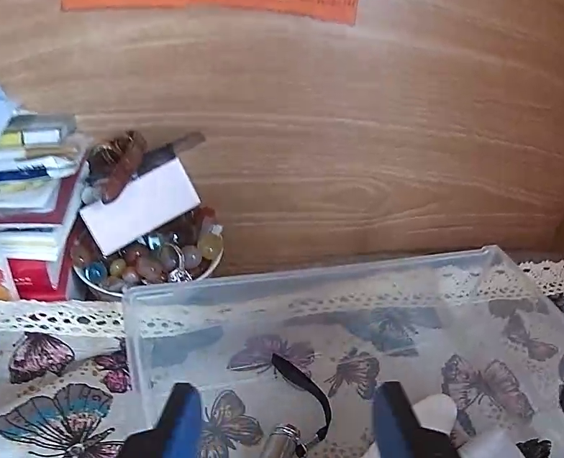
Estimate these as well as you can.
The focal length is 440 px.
[INFO] farther from lens, the butterfly-print cloth @ (52, 415) or the black strap @ (326, 402): The black strap.
[INFO] Euclidean the spot at pixel (276, 65)–the butterfly-print cloth @ (52, 415): 0.276 m.
[INFO] shallower of the spot at pixel (469, 113) and the spot at pixel (276, 65): The spot at pixel (276, 65).
[INFO] the spot at pixel (546, 118) / the black strap @ (326, 402) distance: 0.352 m.
[INFO] depth of the spot at pixel (546, 118): 0.381 m.
[INFO] farther from viewpoint the spot at pixel (302, 207) vs the spot at pixel (470, 436): The spot at pixel (302, 207).
[INFO] estimated 3D distance, the spot at pixel (302, 207) to the spot at pixel (469, 113): 0.175 m.
